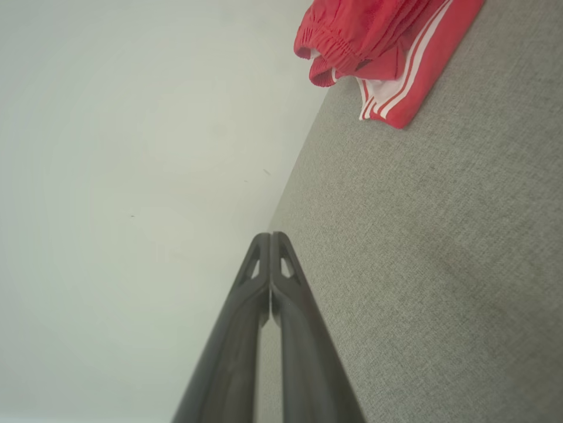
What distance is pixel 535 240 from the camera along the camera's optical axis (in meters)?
0.12

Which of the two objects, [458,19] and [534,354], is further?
[458,19]

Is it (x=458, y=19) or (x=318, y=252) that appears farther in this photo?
(x=318, y=252)

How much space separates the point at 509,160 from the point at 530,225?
0.04 metres

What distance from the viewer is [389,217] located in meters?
0.21

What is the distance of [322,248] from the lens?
0.29 metres

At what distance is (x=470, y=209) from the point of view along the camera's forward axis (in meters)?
0.15

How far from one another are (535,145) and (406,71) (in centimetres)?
11.2

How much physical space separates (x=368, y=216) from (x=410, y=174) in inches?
1.86

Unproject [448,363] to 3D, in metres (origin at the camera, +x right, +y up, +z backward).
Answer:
(0.086, -0.078, -0.139)

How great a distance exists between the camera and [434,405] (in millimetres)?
138

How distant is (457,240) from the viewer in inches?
6.15

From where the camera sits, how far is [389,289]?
19.0cm

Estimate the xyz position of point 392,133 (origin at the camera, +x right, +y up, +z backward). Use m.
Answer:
(0.092, 0.065, -0.241)

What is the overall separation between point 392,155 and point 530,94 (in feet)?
0.31

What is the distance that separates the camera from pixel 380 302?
0.19 metres

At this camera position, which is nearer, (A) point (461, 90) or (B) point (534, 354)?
(B) point (534, 354)
